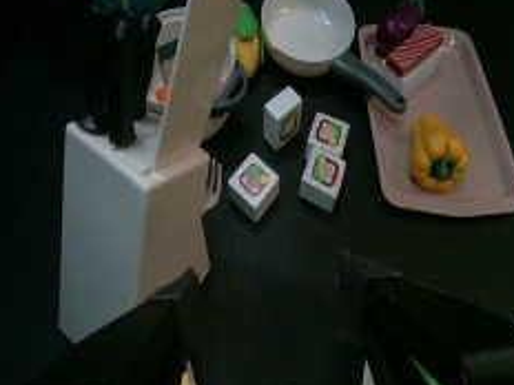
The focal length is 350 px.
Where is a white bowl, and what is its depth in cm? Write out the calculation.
Pixel: (306, 23)
Opposite edges: (262, 27), (355, 27)
Size in pixels = 355 - 262 = 93 px
Actual size ~ 11.6 cm
Depth = focal length * actual size / size in pixels = 350 * 11.6 / 93 = 43.7 cm
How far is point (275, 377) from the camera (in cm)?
27.9
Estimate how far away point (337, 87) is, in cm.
41.7
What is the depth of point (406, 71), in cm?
40.7
